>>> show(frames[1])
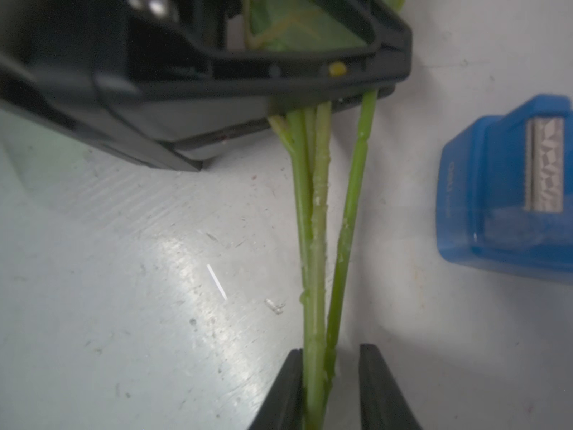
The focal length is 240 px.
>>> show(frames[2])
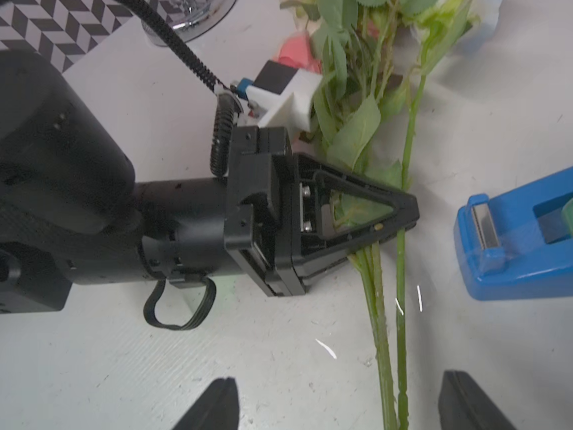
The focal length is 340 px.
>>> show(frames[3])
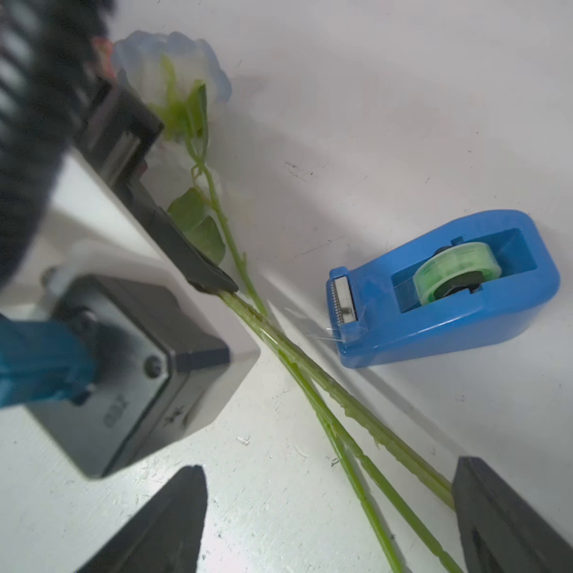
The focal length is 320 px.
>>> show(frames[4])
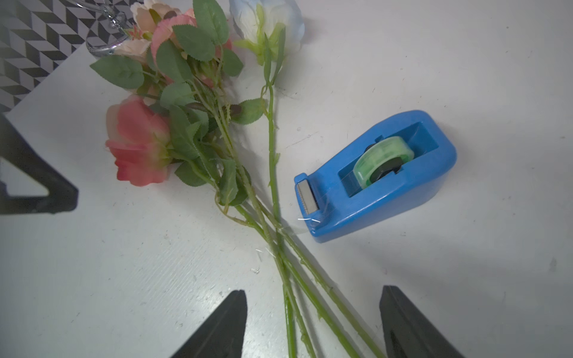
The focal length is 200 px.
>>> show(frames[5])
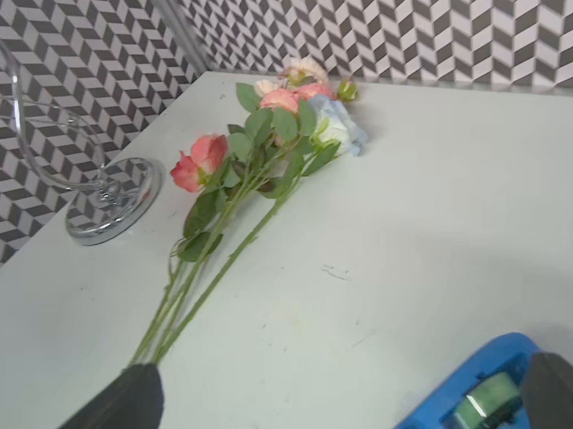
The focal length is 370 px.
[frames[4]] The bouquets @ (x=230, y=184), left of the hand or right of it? left
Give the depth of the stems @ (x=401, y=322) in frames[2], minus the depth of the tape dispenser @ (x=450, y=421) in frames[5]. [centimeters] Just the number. -3.0
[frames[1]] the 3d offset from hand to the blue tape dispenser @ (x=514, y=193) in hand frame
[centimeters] right 6.0, up 6.1 and forward 0.9
